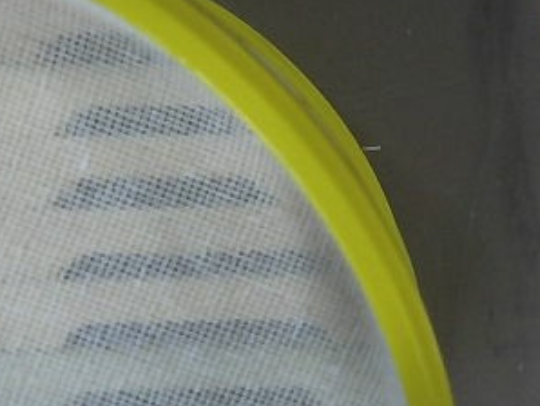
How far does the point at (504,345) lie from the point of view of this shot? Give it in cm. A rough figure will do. The estimated depth of the point at (504,345) from the camera is 25 cm.
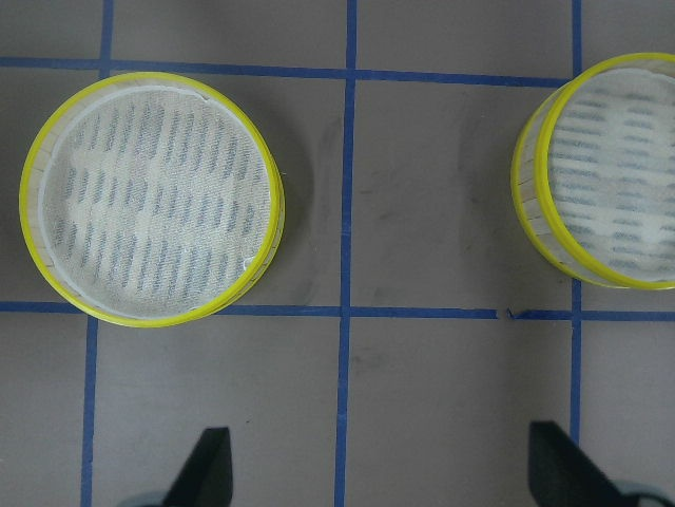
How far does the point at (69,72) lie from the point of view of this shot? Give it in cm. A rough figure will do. The estimated depth of the point at (69,72) from the camera is 47 cm.
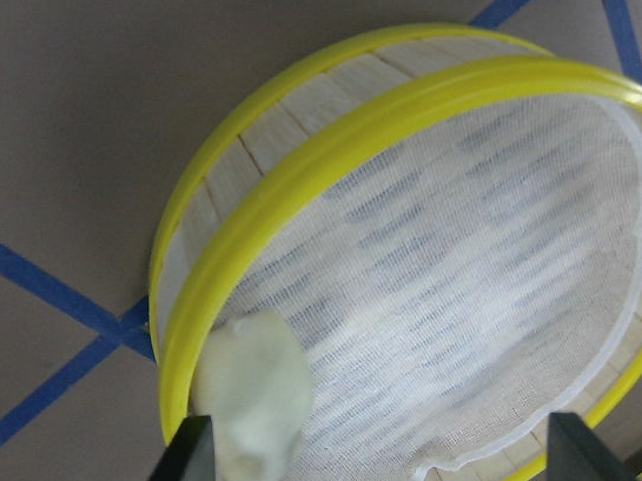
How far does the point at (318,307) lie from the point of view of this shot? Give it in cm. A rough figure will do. The estimated depth of the point at (318,307) from the camera is 22 cm.
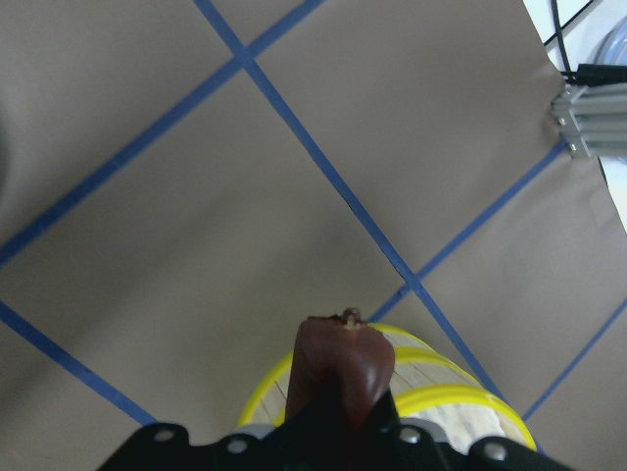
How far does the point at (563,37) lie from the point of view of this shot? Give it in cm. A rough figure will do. The estimated depth of the point at (563,37) from the camera is 43 cm.
